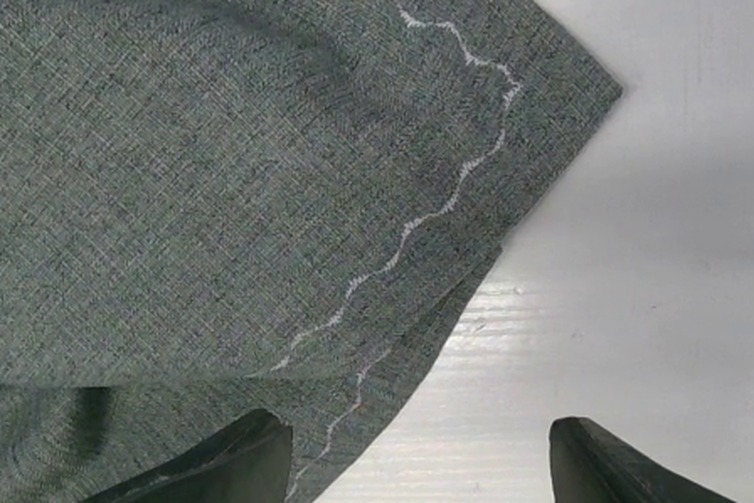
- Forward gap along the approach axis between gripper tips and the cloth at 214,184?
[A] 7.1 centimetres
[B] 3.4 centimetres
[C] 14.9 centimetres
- A
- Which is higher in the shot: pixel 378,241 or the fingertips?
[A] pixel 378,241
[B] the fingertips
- A
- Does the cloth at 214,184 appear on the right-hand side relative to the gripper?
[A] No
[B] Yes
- A
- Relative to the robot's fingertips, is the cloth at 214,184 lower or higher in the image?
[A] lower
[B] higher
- B
